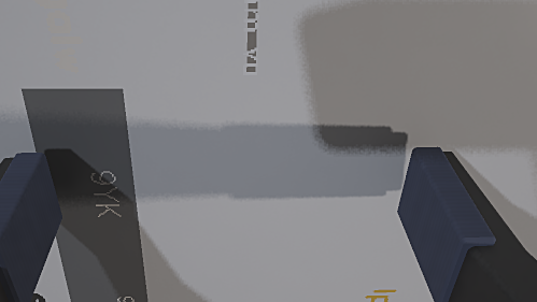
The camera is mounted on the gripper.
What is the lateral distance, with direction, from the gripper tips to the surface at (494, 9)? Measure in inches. It's 2.0 in to the right.
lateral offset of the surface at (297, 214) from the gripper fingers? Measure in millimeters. 16 mm to the right, more or less.
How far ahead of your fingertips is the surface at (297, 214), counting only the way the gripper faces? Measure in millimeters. About 5 mm.
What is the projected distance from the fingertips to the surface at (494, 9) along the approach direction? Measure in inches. 0.3 in more.
